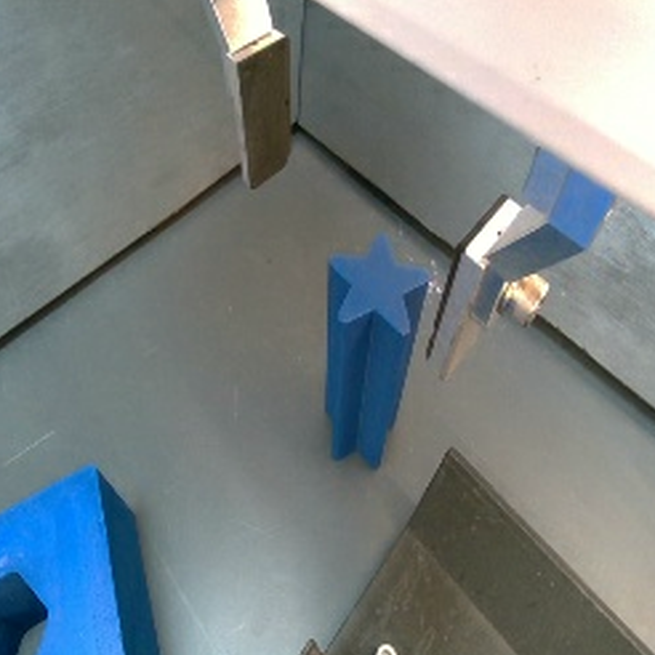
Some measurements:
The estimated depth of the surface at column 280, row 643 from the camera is 20.1 centimetres.
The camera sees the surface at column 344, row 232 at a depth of 33.5 centimetres.
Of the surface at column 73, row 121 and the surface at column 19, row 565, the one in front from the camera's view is the surface at column 19, row 565.
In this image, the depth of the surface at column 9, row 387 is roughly 26.3 centimetres.
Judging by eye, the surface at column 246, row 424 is 25.5 centimetres from the camera.
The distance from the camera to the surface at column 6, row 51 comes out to 26.8 centimetres.
